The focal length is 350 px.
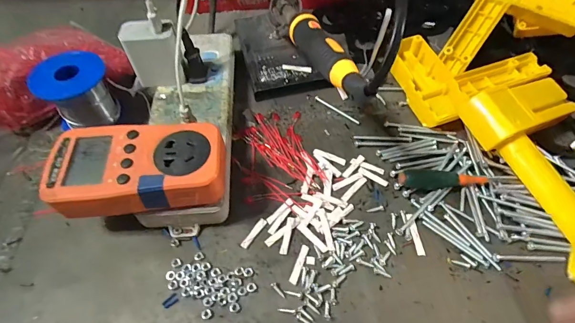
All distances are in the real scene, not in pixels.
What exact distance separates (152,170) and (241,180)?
8.8 centimetres

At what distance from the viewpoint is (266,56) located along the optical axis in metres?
0.406

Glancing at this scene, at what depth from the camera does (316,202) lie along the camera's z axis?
30.5 cm

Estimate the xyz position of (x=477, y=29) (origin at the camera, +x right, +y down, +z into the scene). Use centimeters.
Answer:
(21.5, -14.8, 39.1)

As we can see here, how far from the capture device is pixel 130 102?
382 millimetres

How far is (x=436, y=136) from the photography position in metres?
0.351

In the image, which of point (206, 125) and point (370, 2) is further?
point (370, 2)

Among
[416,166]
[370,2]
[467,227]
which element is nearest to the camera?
[467,227]

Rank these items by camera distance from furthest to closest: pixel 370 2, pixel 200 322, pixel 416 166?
1. pixel 370 2
2. pixel 416 166
3. pixel 200 322

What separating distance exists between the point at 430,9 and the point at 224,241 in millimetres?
390

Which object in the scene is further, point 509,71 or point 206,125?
point 509,71

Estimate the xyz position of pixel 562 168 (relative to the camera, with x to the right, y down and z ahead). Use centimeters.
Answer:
(25.7, 0.7, 32.4)

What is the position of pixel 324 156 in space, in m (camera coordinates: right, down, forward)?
(0.036, -0.005, 0.338)

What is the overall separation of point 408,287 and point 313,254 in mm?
77

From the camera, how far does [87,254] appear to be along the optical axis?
0.286 metres

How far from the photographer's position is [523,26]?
0.389 metres

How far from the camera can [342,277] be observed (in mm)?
271

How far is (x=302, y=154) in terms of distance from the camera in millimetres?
338

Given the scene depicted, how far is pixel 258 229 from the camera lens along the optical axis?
0.295 meters

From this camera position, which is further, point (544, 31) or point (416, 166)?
point (544, 31)

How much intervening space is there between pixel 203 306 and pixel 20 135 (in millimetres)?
268

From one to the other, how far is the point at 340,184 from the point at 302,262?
0.082 m

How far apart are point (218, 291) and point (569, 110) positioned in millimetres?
368
